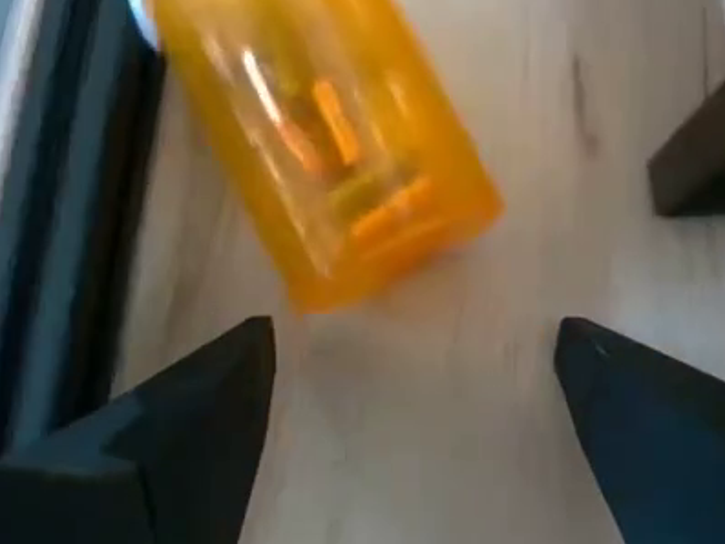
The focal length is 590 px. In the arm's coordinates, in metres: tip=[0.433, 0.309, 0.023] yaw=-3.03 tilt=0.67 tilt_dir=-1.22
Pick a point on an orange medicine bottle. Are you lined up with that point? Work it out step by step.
Orange medicine bottle: pixel (395, 181)
Where the gripper would land if lowered vertically: (423, 344)
Offset right in the image ≈ 0.000 m
Offset up in the image ≈ 0.023 m
Image right, in the arm's axes = (cos(yaw), sin(yaw)) = (cos(-3.03), sin(-3.03)) = (-0.994, -0.111)
Image up, in the arm's axes = (-sin(yaw), cos(yaw)) = (0.111, -0.994)
Move = offset right × image right + offset up × image up = 0.000 × (-0.994, -0.111) + 0.023 × (0.111, -0.994) = (0.003, -0.023) m
Goal = tip + move = (0.433, 0.309) + (0.003, -0.023) = (0.436, 0.286) m
Length of the move = √(0.003² + (-0.023)²) = 0.023 m
Lined up (within 0.02 m)? 0.023 ≥ 0.02, so no
